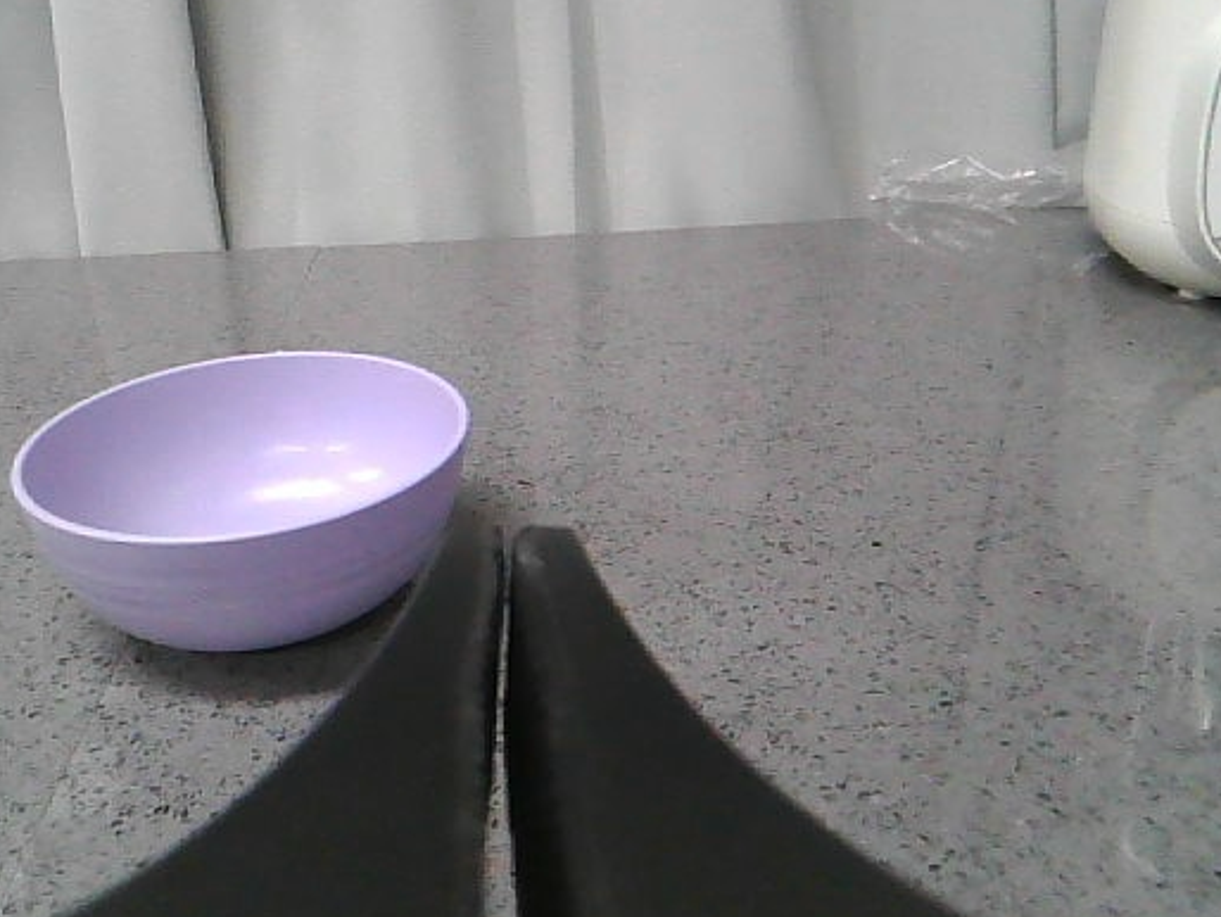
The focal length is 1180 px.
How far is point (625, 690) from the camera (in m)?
0.09
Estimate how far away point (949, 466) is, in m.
0.44
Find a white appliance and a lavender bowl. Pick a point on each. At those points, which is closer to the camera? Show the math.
White appliance: pixel (1179, 155), depth ~ 55.6 cm
Lavender bowl: pixel (238, 502), depth ~ 40.2 cm
Comparison: 40.2 < 55.6
Closer: lavender bowl
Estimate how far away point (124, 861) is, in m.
0.27
